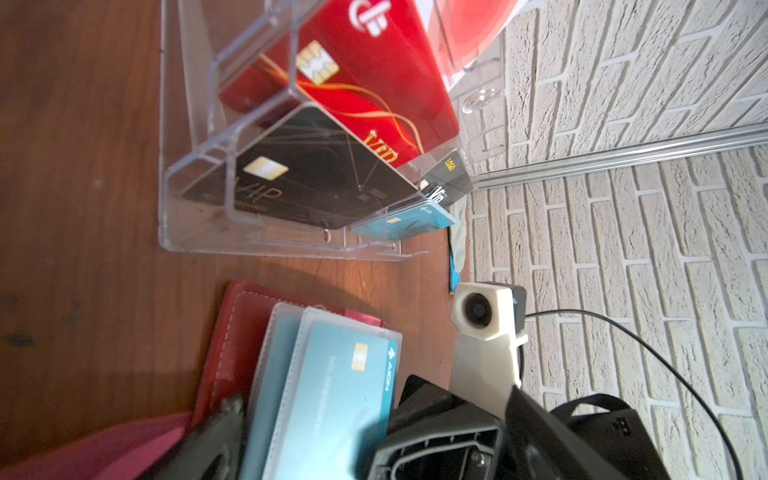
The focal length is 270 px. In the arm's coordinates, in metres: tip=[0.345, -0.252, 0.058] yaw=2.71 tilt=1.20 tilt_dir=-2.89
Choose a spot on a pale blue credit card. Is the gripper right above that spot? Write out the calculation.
Pale blue credit card: at (345, 386)
Where the gripper would land: (271, 386)
Gap right in the picture ≈ 0.001 m
Gap up in the picture ≈ 0.004 m
Picture right, in the arm's axes = (cos(yaw), sin(yaw)) = (cos(2.71), sin(2.71)) = (-0.908, 0.418)
Picture up, in the arm's axes = (-sin(yaw), cos(yaw)) = (-0.418, -0.908)
Move = gap right × picture right + gap up × picture up = 0.001 × (-0.908, 0.418) + 0.004 × (-0.418, -0.908) = (-0.003, -0.003) m
New position = tip + move = (0.345, -0.252) + (-0.003, -0.003) = (0.342, -0.255) m
Distance to move = √((-0.003)² + (-0.003)²) = 0.004 m
Lined up (within 0.02 m)? 0.004 < 0.02, so yes
